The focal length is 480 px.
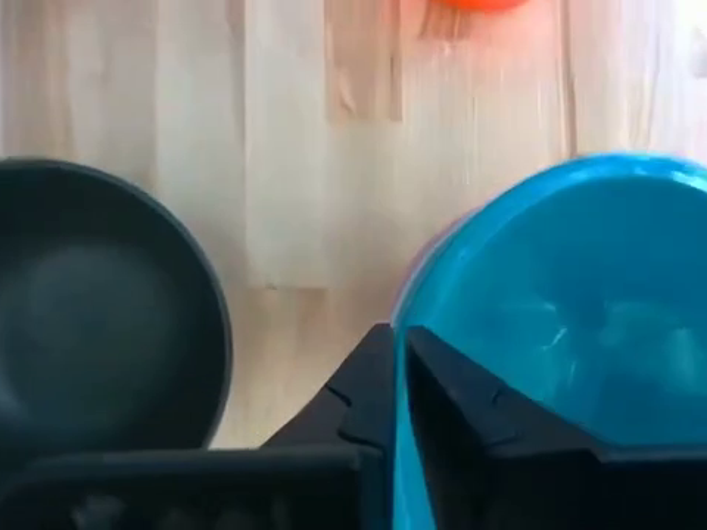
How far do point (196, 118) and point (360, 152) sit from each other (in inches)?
3.54

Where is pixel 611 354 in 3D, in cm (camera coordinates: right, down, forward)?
(9.2, 3.2, 16.8)

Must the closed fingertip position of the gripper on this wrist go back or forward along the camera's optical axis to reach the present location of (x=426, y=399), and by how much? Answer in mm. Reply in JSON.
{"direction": "back", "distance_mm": 21}

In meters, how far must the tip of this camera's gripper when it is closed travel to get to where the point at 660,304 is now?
0.108

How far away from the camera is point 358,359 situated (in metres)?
0.085

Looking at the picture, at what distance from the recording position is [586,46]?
279 mm

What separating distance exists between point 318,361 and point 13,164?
0.536ft

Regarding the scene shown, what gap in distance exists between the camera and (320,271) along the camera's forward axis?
0.867 feet

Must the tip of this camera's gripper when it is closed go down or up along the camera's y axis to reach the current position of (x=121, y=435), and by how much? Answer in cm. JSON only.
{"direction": "down", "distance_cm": 6.0}

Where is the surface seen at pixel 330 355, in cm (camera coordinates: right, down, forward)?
(-1.2, 5.0, 26.4)

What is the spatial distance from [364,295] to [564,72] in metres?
0.176

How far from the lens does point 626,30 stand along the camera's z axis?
281mm

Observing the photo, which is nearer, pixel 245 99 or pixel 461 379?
pixel 461 379

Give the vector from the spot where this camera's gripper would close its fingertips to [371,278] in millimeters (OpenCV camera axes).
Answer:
(-3, -11, 158)

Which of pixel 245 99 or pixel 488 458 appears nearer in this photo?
pixel 488 458

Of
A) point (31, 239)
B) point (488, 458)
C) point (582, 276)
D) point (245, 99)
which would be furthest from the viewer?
point (245, 99)

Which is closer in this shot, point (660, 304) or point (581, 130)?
point (660, 304)

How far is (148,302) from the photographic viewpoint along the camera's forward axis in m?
0.237

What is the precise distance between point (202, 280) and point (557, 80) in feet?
0.749

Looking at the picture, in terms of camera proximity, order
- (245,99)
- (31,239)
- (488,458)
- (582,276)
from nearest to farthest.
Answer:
1. (488,458)
2. (582,276)
3. (31,239)
4. (245,99)

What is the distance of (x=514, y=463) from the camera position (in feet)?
0.181

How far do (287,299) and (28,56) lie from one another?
0.612 ft

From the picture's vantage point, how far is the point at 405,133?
269 millimetres

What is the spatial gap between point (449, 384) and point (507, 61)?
0.825 ft

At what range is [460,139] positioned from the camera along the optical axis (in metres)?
0.272

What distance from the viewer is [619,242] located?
0.155 meters

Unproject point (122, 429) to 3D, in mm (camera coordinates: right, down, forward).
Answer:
(-107, 76, 225)
